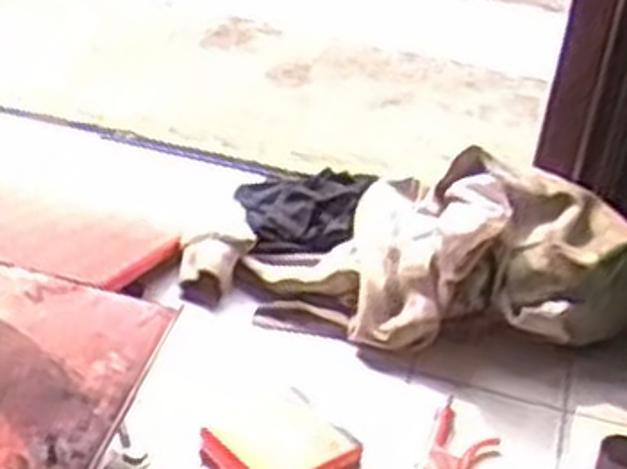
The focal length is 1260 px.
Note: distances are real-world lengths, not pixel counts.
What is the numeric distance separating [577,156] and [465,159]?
14.5 cm

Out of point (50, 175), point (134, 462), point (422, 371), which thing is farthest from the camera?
point (50, 175)

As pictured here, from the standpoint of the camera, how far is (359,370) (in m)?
1.562

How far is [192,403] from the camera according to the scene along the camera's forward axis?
1.458 m

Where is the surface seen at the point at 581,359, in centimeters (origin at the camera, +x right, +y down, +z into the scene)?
(33.0, 15.5, 159.8)

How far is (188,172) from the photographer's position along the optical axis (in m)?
1.945

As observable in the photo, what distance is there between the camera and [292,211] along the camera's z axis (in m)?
1.771

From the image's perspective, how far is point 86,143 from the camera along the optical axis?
6.345ft

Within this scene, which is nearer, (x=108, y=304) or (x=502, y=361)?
(x=108, y=304)

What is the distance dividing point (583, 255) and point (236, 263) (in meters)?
0.440

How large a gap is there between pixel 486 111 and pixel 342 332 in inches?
28.33

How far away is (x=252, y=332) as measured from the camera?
5.252 feet

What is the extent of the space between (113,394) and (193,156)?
0.800m

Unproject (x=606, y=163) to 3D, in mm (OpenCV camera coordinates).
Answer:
(383, -94, 1703)

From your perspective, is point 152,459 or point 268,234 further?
point 268,234

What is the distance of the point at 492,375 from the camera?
5.162ft

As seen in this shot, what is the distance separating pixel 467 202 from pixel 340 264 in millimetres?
197

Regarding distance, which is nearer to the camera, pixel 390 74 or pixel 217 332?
pixel 217 332

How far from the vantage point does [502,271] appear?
5.228 ft

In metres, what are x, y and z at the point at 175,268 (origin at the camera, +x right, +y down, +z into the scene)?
(-0.185, 0.046, 1.682)

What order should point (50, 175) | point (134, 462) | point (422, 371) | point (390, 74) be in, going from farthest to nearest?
point (390, 74)
point (50, 175)
point (422, 371)
point (134, 462)

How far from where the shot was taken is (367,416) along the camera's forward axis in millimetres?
1481

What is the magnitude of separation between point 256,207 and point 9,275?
484mm
